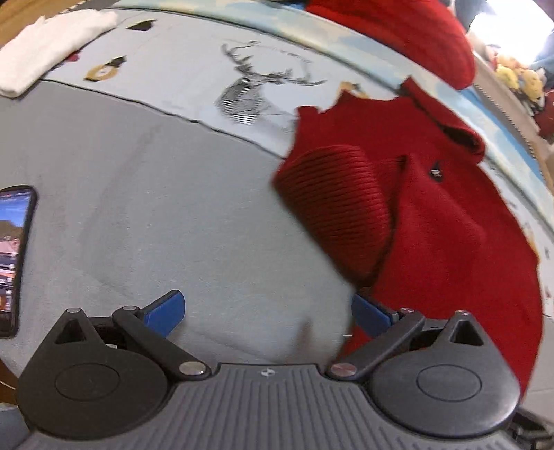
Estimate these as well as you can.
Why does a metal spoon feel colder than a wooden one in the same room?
Metal conducts heat away from your hand faster than wood does.
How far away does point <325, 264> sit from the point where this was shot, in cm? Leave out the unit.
23.7
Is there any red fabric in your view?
Yes, there is.
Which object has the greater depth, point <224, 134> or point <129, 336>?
point <224, 134>
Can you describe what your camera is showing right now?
A black gripper reaches over a grey surface beside crumpled dark red fabric, with a phone at the left edge and a white printed cloth with a deer on it behind.
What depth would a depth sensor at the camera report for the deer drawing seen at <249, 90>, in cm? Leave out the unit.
31.6
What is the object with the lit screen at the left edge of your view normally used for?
Making calls and using apps
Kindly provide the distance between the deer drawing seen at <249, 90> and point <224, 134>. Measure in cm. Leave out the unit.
9.9
